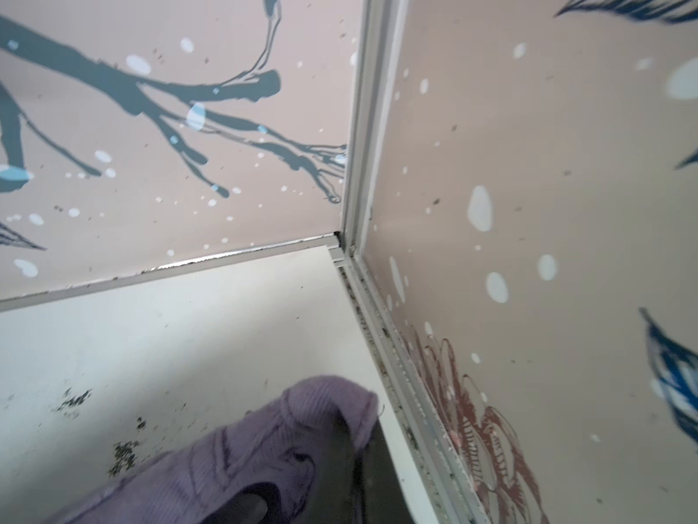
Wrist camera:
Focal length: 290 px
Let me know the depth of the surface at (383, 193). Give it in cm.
42.6 cm from the camera.
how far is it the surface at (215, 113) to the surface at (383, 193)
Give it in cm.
~23.4 cm
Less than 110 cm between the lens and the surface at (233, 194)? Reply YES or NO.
YES.
